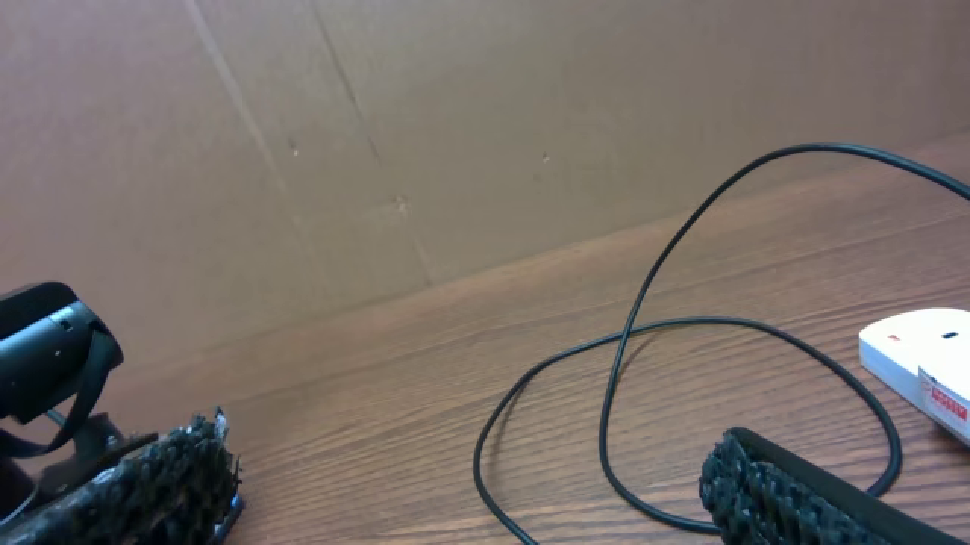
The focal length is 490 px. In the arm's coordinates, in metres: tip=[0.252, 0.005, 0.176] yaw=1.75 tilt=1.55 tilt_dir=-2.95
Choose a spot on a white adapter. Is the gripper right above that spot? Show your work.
White adapter: pixel (914, 345)
Where the gripper would land: below the picture
Gap right in the picture ~ 0.204 m
Gap up in the picture ~ 0.165 m
Picture right, in the arm's axes = (cos(yaw), sin(yaw)) = (cos(1.75), sin(1.75)) = (-0.178, 0.984)
Picture up, in the arm's axes = (-sin(yaw), cos(yaw)) = (-0.984, -0.178)
Move = gap right * picture right + gap up * picture up = 0.204 * (-0.178, 0.984) + 0.165 * (-0.984, -0.178) = (-0.199, 0.171) m
Target = tip + move = (0.252, 0.005) + (-0.199, 0.171) = (0.053, 0.176) m
Length of the move = sqrt((-0.199)**2 + 0.171**2) = 0.262 m
Lined up (within 0.02 m)? 0.262 >= 0.02, so no
